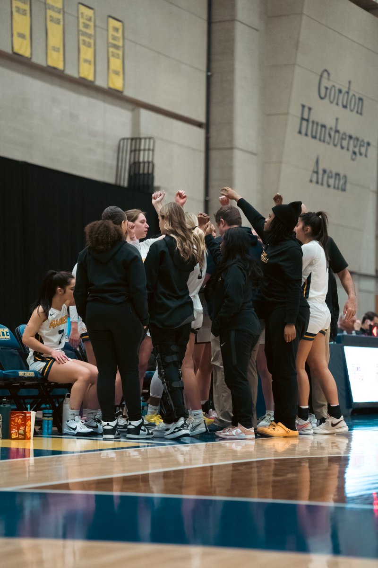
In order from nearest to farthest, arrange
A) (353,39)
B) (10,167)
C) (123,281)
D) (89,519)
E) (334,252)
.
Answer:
(89,519) < (123,281) < (334,252) < (10,167) < (353,39)

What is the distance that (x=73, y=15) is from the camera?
86.9ft

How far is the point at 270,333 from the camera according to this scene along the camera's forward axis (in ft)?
38.0

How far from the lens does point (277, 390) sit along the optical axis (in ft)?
37.4

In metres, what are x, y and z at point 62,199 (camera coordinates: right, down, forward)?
(-2.18, -1.46, 26.47)

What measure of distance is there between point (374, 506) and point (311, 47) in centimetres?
2995

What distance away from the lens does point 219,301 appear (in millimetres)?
11703

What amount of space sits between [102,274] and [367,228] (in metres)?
33.8

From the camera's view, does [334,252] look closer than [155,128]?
Yes

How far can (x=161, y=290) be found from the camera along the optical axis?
11.3 m

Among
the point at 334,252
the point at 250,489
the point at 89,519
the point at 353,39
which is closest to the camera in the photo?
the point at 89,519

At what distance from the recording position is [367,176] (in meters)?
41.5

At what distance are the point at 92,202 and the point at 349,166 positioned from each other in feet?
44.5

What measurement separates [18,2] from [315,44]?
12.5 meters

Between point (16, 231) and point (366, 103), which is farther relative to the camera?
point (366, 103)

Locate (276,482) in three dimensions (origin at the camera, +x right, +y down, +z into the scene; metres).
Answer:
(0.41, 0.92, 7.16)

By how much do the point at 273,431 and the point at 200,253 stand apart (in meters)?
1.42

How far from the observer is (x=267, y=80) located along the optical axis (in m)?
35.1

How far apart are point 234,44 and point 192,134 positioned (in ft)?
7.11

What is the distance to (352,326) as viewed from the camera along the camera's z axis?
24312 millimetres

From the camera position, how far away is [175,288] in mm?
11344

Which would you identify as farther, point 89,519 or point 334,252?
point 334,252

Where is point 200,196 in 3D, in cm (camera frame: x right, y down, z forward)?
(24, -188, 3322)
